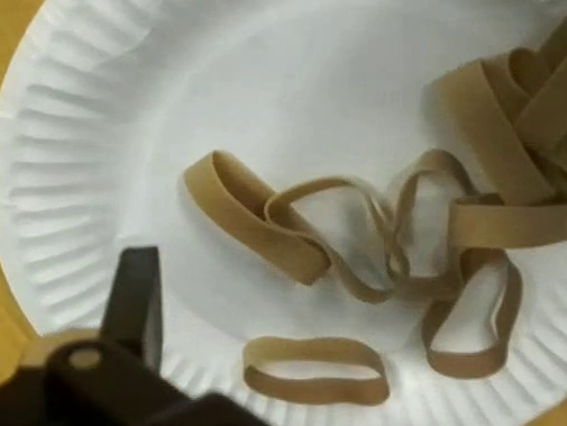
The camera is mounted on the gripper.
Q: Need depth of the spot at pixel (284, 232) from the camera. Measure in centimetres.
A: It's 26.7 cm away.
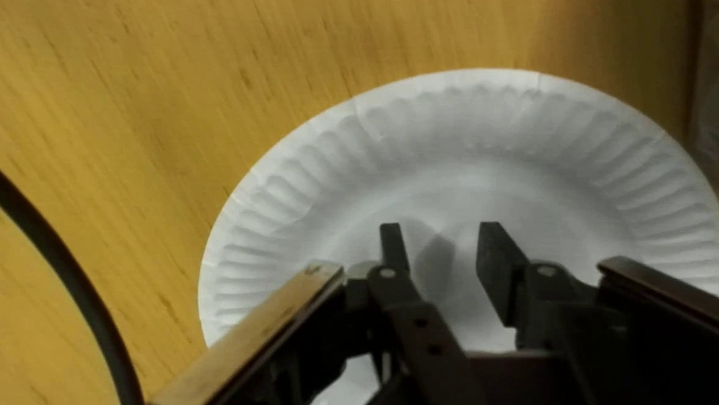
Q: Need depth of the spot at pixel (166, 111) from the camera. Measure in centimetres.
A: It's 17.5 cm away.
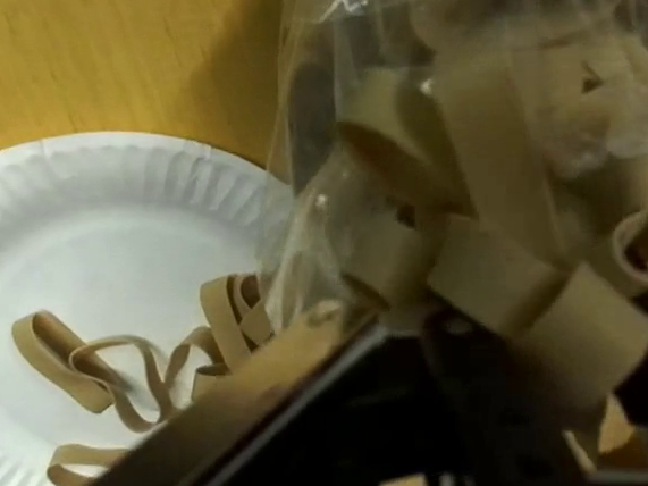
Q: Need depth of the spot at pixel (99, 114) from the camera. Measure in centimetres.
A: It's 34.0 cm away.
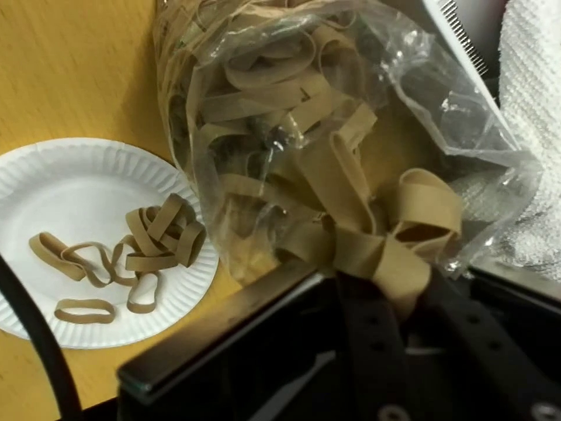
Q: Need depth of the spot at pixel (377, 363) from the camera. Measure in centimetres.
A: It's 8.1 cm away.
